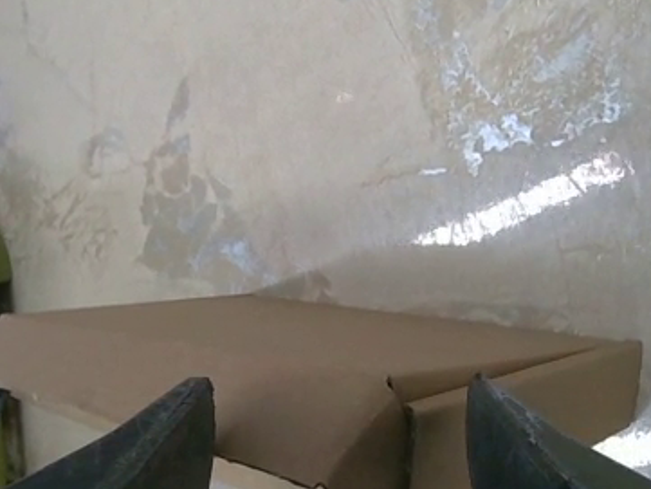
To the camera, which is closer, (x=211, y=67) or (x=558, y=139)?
(x=558, y=139)

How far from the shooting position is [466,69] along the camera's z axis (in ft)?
0.893

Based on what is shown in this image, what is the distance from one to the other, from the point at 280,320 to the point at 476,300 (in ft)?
0.258

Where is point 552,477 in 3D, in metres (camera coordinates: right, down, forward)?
(0.029, 0.030, 0.088)

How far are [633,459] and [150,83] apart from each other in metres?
0.317

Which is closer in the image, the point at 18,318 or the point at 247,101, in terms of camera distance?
the point at 18,318

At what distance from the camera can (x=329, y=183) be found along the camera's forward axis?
32.7cm

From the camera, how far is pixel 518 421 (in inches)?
4.42

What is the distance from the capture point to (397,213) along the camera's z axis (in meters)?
0.302

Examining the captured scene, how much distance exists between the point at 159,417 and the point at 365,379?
5.2cm

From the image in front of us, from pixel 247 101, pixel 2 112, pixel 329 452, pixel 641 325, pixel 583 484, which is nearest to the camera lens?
pixel 583 484

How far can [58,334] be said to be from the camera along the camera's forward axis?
243 millimetres

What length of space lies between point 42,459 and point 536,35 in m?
0.514

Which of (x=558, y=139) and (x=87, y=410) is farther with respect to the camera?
(x=558, y=139)

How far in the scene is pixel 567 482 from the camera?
0.281 feet

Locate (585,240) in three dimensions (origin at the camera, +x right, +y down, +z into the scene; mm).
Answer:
(91, -1, 246)

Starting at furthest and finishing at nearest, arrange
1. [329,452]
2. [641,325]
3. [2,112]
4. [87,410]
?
[2,112], [641,325], [87,410], [329,452]

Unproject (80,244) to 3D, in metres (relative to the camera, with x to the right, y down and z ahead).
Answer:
(-0.168, 0.001, 0.492)

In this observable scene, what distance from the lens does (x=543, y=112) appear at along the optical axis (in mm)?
253

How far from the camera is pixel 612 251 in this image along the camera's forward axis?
9.44 inches

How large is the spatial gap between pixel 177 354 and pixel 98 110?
0.992 ft

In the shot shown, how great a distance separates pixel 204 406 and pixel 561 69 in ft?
0.586

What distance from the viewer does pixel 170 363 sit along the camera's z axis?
194 mm
